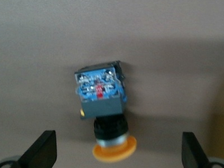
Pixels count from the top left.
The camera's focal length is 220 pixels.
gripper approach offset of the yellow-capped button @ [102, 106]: 1 centimeter
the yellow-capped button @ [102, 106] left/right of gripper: left
